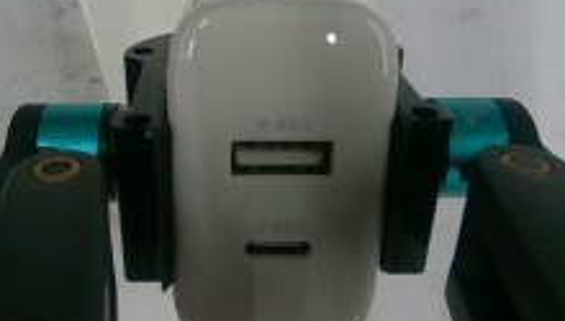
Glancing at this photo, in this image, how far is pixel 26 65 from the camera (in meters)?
0.191

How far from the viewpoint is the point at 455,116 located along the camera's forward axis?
99 mm

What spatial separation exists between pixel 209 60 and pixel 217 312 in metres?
0.044

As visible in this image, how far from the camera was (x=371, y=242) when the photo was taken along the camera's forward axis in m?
0.099

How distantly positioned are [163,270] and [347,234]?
3.2cm

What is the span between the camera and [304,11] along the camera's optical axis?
8.4 cm

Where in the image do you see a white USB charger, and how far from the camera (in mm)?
(278,170), 91 mm

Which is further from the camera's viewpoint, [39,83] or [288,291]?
[39,83]

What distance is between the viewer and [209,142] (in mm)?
88

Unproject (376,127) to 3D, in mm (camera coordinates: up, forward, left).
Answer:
(5, 91, -14)

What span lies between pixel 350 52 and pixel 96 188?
43 millimetres

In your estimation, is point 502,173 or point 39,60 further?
point 39,60

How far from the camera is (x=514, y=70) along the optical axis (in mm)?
211

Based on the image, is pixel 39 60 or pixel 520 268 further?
pixel 39 60

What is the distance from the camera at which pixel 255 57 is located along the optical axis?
8.5cm

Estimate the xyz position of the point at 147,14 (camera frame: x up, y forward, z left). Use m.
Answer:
(0.045, 0.165, 0.041)

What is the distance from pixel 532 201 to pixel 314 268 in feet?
0.123

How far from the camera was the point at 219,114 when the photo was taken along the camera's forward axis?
87 mm
